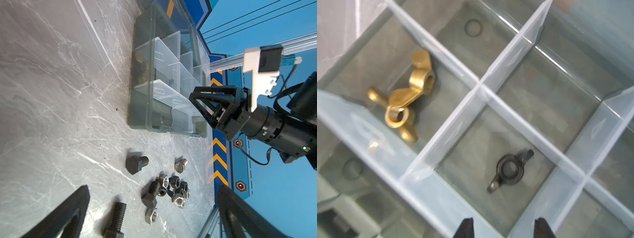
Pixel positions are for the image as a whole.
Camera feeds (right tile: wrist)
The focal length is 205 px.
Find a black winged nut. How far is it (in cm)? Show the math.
Location: (509, 168)
Endpoints: (497, 164), (522, 177)
Apparent span = √((522 - 497)² + (177 - 164)²) = 28 px
Actual span ≈ 2.1 cm
Depth = focal length × actual span / apparent span = 205 × 2.1 / 28 = 15.4 cm
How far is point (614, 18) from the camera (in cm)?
18.0
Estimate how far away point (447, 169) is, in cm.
15.7
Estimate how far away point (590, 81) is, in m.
0.162
